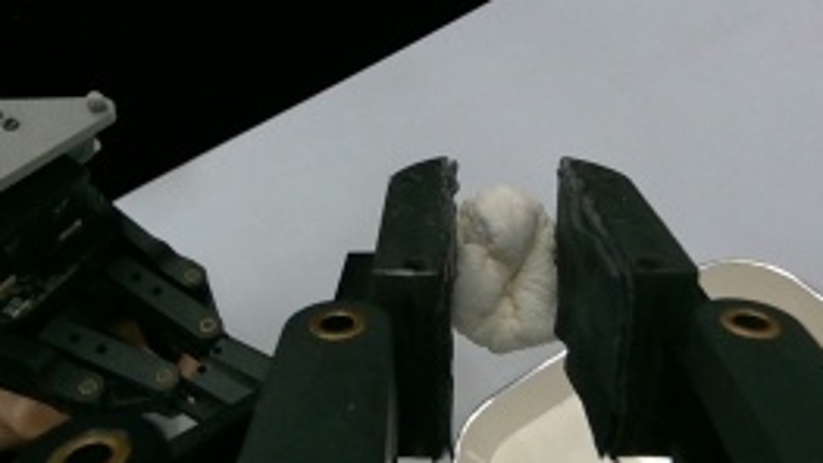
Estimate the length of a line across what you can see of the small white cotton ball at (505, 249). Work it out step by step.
True size ≈ 2.2 cm
Edges: (505, 186), (505, 351)
Apparent size = 351 − 186 = 165 px
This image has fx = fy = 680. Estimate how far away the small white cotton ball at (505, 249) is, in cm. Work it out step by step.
Distance from the camera = focal length × true size / apparent size = 680 × 2.2 / 165 = 9.1 cm
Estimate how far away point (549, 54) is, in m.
0.462
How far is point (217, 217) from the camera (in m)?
0.448
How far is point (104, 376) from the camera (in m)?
0.219
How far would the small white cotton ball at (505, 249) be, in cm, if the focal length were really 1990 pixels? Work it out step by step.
Distance from the camera = focal length × true size / apparent size = 1990 × 2.2 / 165 = 26.5 cm
